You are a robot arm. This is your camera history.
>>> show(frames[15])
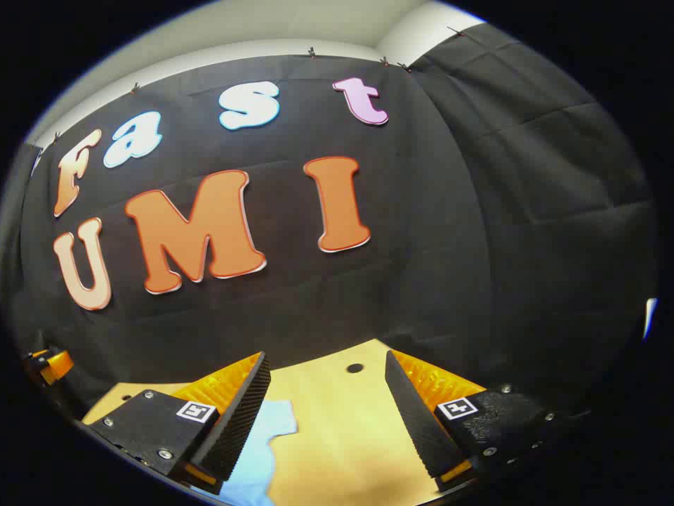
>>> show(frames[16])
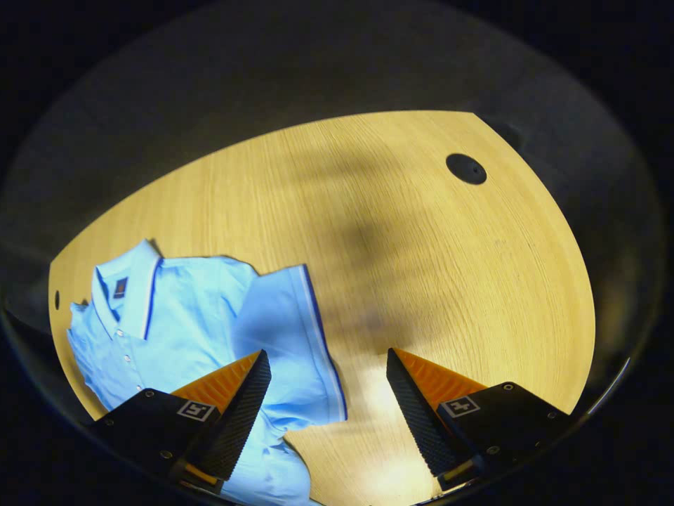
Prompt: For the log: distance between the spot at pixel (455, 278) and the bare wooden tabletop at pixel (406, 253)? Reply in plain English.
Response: Measured in 3D, the distance from the spot at pixel (455, 278) to the bare wooden tabletop at pixel (406, 253) is 2.1 inches.

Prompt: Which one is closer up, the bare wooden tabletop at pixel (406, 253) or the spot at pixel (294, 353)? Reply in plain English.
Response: The nearer to the camera, of the bare wooden tabletop at pixel (406, 253) and the spot at pixel (294, 353), is the spot at pixel (294, 353).

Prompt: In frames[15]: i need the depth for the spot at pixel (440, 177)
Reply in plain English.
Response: The picture puts the spot at pixel (440, 177) at a depth of 26.0 inches.

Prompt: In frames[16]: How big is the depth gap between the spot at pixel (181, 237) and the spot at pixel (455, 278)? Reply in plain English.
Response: The front-to-back separation from the spot at pixel (455, 278) back to the spot at pixel (181, 237) is 1.2 inches.

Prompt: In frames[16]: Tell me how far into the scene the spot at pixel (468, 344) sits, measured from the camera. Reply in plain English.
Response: From the lens, the spot at pixel (468, 344) is about 6.3 inches away.

